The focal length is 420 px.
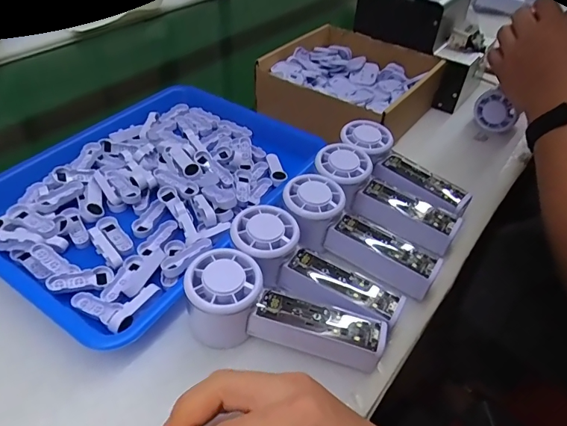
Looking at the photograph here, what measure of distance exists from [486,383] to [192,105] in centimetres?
56.0

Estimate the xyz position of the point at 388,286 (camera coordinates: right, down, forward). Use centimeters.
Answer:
(9.4, 6.6, 37.4)

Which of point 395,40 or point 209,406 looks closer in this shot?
point 209,406

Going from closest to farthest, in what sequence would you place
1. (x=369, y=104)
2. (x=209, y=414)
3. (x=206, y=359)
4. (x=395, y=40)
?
(x=209, y=414) < (x=206, y=359) < (x=369, y=104) < (x=395, y=40)

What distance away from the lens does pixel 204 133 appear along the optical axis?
53.6 cm

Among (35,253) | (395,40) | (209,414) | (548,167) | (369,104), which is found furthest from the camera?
(395,40)

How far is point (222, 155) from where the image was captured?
48.4 cm

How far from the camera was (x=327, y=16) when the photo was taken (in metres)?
1.09

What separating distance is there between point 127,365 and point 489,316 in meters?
0.44

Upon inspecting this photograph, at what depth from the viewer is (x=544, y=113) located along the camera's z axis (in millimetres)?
449

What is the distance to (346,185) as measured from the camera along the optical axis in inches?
16.52

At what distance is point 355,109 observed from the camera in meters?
0.50

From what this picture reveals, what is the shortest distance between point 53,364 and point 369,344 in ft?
0.79

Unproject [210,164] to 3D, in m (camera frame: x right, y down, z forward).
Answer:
(-0.081, -0.054, 0.463)

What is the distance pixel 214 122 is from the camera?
555mm

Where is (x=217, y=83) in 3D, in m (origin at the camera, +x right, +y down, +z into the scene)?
(-0.178, -0.348, 1.119)

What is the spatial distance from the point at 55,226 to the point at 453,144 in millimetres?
508

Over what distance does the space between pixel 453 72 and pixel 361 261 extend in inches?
14.43

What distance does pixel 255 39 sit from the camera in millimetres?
1123

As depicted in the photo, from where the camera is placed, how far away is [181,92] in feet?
1.89

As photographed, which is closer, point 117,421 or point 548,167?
point 117,421

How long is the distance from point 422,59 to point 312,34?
167mm

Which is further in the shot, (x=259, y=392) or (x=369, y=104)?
(x=369, y=104)
